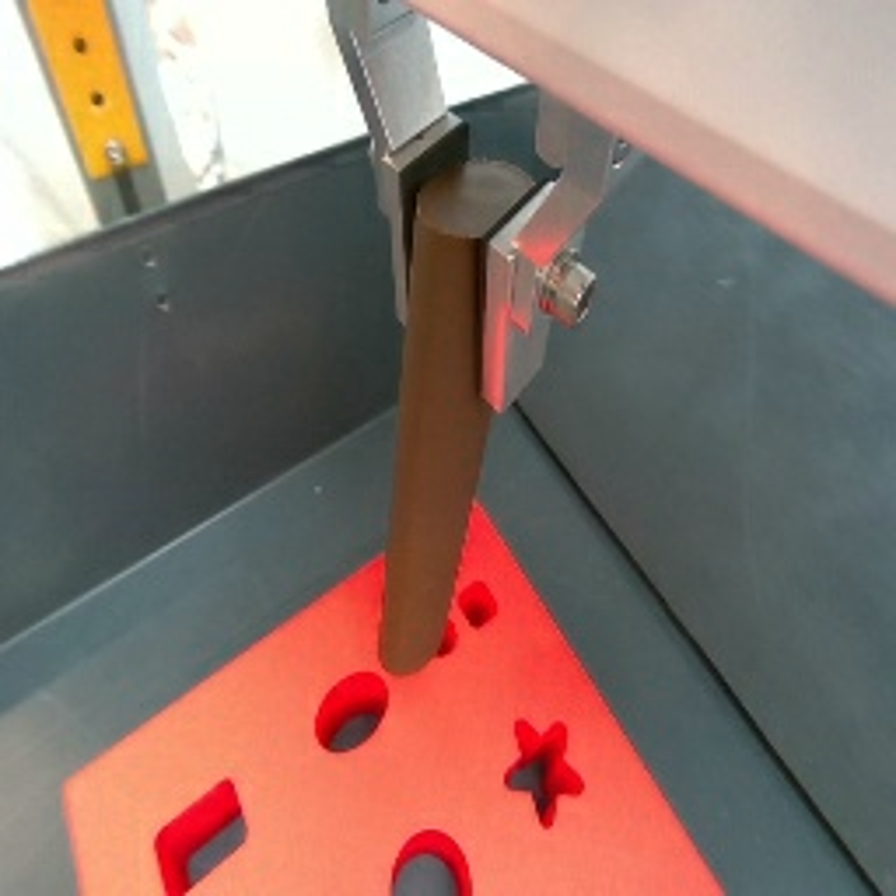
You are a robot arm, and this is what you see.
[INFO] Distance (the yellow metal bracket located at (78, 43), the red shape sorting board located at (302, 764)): 28.6 cm
